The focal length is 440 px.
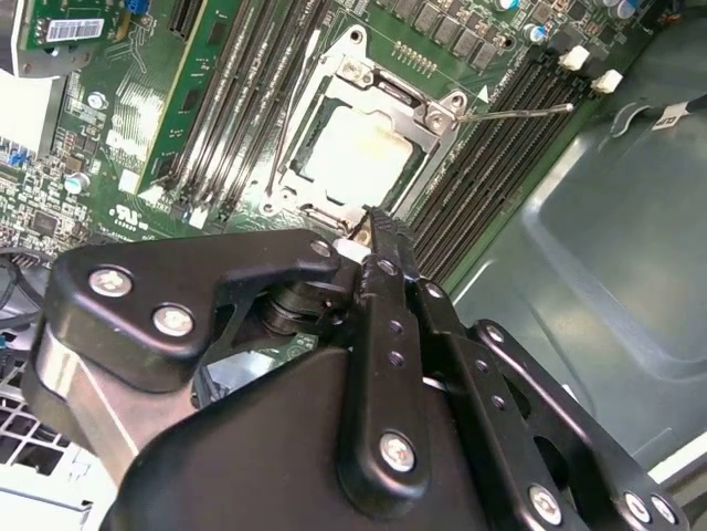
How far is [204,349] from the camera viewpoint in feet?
0.229

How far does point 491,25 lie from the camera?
19.3 centimetres

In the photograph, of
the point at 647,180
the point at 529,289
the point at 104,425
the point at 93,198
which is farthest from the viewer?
the point at 93,198

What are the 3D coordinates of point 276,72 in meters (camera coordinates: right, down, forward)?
(-0.034, -0.087, 0.199)

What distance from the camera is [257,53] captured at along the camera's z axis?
0.637 feet

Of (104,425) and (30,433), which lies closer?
(104,425)

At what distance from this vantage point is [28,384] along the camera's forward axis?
0.251 feet

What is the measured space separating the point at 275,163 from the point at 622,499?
18.9 centimetres

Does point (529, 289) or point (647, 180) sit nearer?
point (647, 180)

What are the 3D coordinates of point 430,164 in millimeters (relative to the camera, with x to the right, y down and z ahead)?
(40, -50, 223)

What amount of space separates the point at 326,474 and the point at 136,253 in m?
0.049

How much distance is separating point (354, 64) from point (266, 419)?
172 mm

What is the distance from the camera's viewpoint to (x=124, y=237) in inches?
9.48

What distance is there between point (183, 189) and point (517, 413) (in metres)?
0.189

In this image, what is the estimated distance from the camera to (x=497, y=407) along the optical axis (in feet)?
0.274

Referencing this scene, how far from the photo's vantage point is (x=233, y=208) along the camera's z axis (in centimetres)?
23.1

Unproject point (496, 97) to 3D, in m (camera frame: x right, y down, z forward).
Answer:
(0.070, -0.079, 0.209)

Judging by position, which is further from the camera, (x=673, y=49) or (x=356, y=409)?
(x=673, y=49)

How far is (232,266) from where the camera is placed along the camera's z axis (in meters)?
0.089

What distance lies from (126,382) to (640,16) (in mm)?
244

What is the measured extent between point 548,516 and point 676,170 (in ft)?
0.509

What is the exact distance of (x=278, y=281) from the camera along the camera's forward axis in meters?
0.099

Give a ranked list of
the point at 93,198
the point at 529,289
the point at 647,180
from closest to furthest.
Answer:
the point at 647,180, the point at 529,289, the point at 93,198
